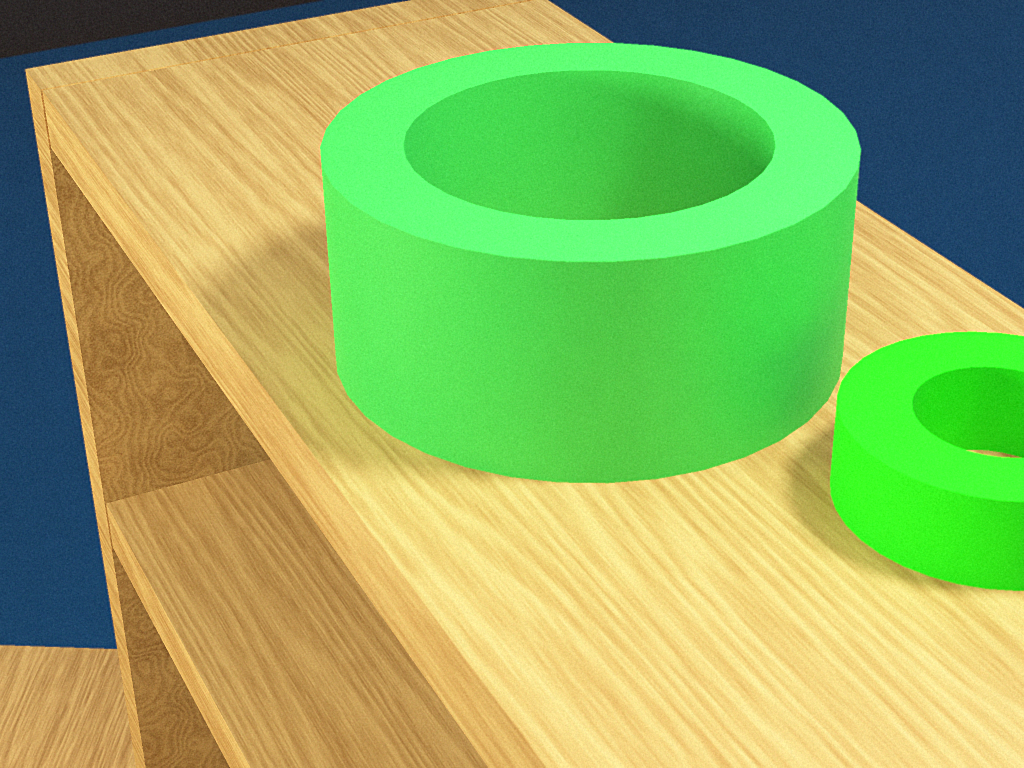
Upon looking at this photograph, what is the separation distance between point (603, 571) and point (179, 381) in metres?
0.30

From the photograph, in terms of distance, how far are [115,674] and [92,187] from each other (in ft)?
1.11

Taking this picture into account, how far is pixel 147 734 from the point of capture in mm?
665

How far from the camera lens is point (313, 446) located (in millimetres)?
374

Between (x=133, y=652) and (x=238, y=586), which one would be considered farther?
(x=133, y=652)

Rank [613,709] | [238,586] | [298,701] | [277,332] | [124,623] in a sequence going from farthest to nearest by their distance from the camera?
[124,623]
[238,586]
[298,701]
[277,332]
[613,709]

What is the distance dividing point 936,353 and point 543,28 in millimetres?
246

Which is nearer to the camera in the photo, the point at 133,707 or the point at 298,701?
the point at 298,701

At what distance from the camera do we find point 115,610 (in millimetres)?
647

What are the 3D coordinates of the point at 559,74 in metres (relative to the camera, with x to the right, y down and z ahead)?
(0.011, -0.069, 0.416)

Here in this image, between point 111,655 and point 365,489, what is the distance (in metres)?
0.47

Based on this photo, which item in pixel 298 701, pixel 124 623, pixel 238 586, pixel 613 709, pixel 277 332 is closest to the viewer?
pixel 613 709

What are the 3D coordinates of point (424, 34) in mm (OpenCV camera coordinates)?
(-27, -107, 573)

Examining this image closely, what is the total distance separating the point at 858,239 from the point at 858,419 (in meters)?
0.11

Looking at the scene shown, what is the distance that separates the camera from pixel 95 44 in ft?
11.29

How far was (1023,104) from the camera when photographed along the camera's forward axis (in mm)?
3130

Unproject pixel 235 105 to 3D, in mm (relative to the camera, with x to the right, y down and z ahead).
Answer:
(-78, -78, 527)

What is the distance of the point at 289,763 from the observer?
19.89 inches

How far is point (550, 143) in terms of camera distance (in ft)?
1.39

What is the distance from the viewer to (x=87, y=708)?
2.531ft

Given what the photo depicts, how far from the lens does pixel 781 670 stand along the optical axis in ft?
1.03

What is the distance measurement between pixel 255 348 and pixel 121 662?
11.33 inches
